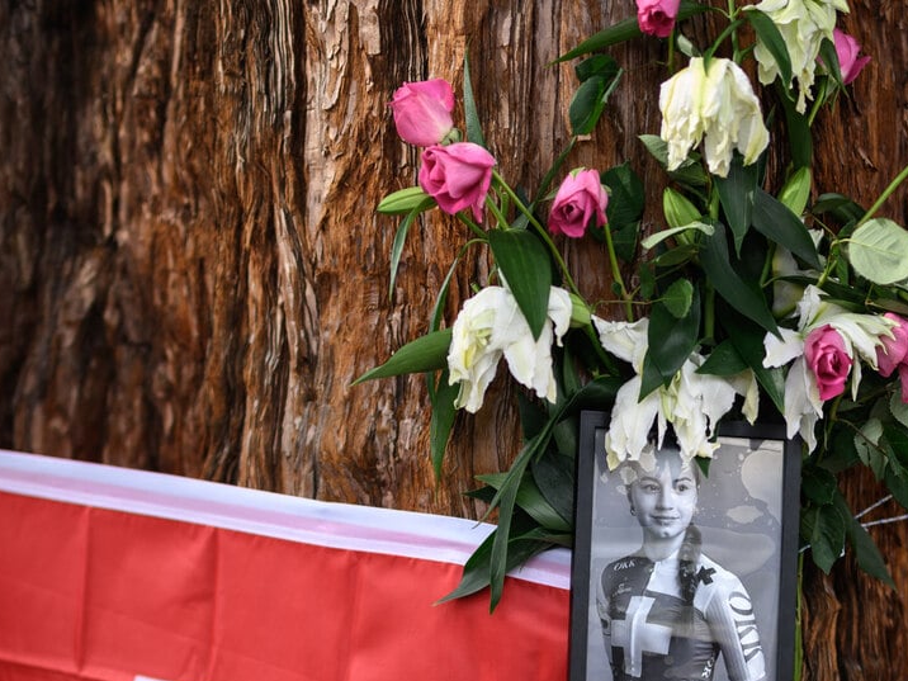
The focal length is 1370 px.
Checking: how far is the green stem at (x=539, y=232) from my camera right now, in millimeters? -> 1003 millimeters
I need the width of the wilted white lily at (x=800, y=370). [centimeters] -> 9.0 centimeters
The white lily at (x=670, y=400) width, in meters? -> 0.095 meters
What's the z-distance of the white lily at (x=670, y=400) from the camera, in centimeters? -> 95.3 centimeters
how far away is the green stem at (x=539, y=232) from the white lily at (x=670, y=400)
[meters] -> 0.160 meters
